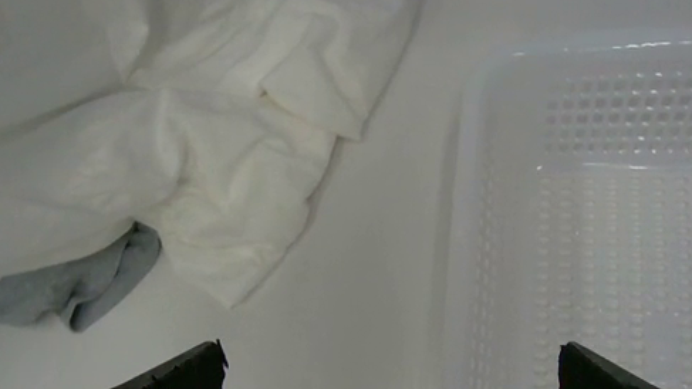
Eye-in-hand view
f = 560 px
Q1. If the robot grabbed at the view's centre and missed the white basket near (x=654, y=213), on which side of the white basket near (x=654, y=213) did that attempt land, right or left?
A1. Left

Q2. Sharing only one half of the picture, right or left, which half would mostly show the white basket near (x=654, y=213)?
A2. Right

